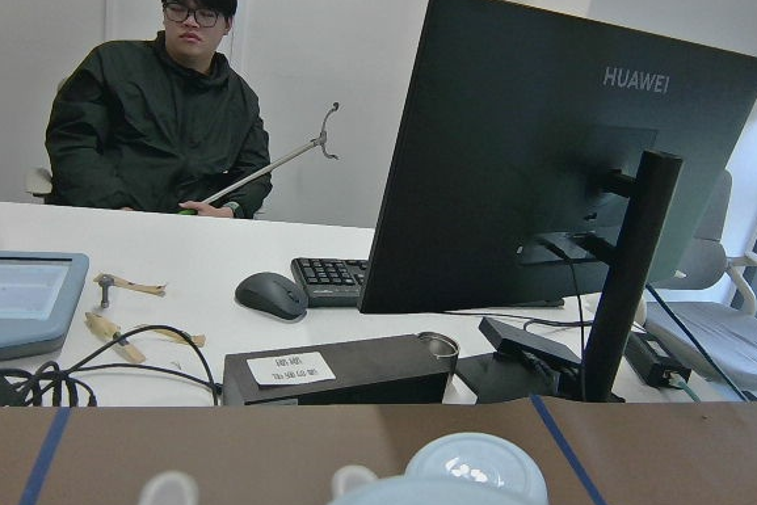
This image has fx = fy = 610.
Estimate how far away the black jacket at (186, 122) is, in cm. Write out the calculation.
Real size ≈ 53.8 cm
Edge pixels: (49, 122), (261, 122)
Size in pixels = 261 − 49 = 212 px
Distance = focal length × real size / size in pixels = 610 × 53.8 / 212 = 154.8 cm
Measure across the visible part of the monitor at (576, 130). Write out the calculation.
Real size ≈ 31.0 cm
Edge pixels: (538, 299), (601, 22)
Size in pixels = √((601 − 538)² + (299 − 22)²) = 284 px
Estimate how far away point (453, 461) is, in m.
0.250
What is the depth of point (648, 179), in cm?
61.1
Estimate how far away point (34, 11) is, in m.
2.010
